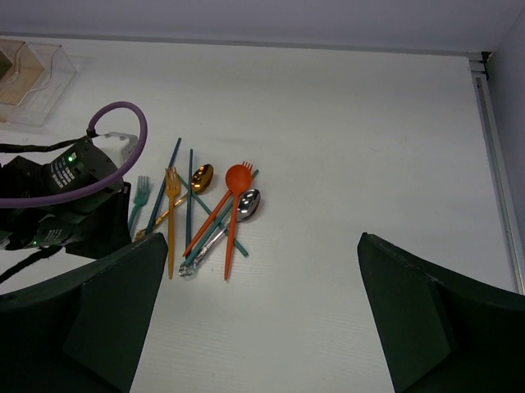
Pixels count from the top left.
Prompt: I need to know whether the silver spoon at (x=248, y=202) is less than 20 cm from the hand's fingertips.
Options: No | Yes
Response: No

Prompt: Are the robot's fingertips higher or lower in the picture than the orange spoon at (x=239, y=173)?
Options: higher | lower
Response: lower

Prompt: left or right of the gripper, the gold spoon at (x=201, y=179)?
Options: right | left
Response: left

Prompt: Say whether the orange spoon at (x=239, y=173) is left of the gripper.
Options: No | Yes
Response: Yes

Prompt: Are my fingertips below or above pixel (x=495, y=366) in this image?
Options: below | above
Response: above

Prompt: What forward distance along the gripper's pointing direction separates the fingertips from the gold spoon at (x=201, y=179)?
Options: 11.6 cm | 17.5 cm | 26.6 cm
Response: 26.6 cm

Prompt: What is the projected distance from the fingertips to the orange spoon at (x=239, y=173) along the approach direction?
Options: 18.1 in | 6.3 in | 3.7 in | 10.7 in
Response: 10.7 in

